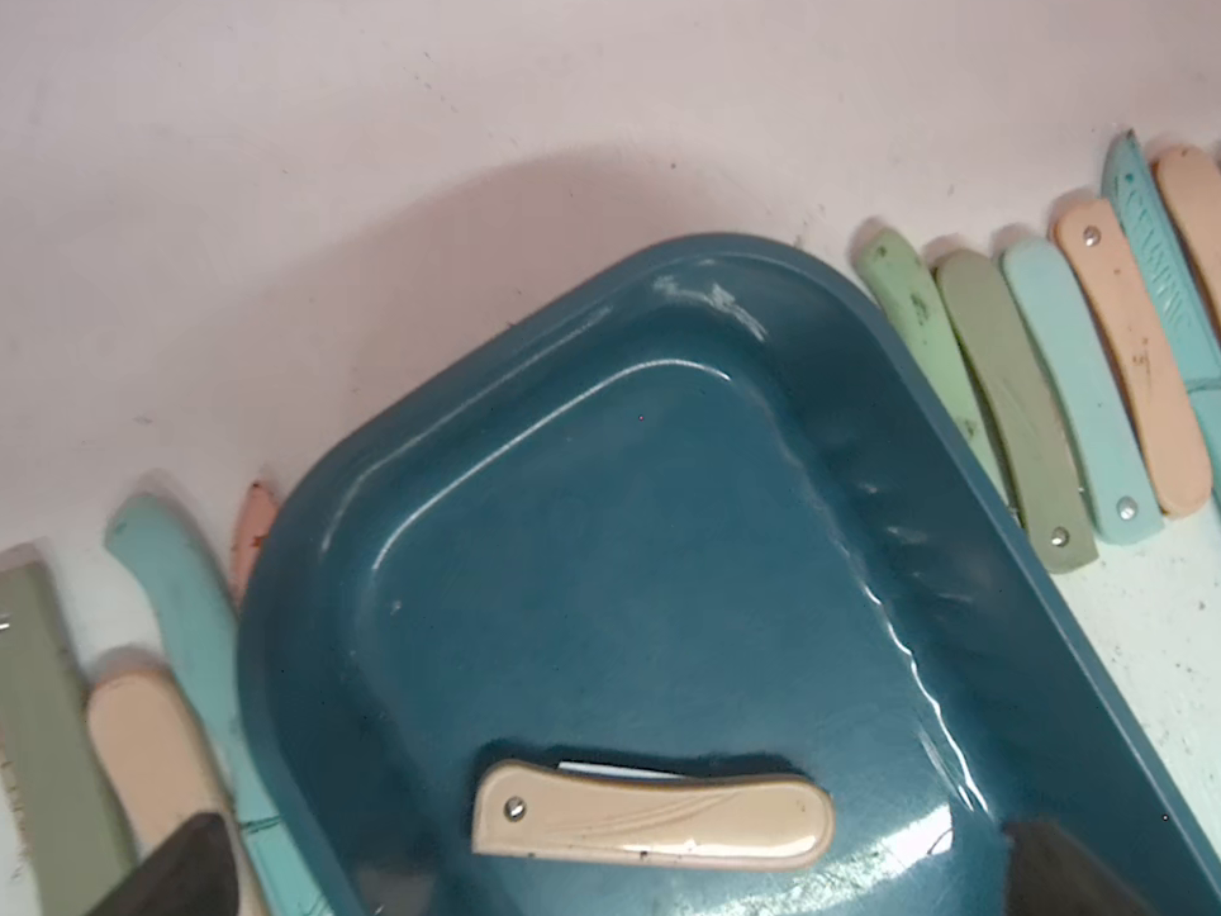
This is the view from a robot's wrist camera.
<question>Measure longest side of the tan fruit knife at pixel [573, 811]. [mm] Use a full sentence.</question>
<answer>The longest visible dimension of the tan fruit knife at pixel [573, 811] is 100 millimeters.</answer>
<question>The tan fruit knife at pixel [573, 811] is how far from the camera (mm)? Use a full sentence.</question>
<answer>The depth at the tan fruit knife at pixel [573, 811] is 227 millimeters.</answer>
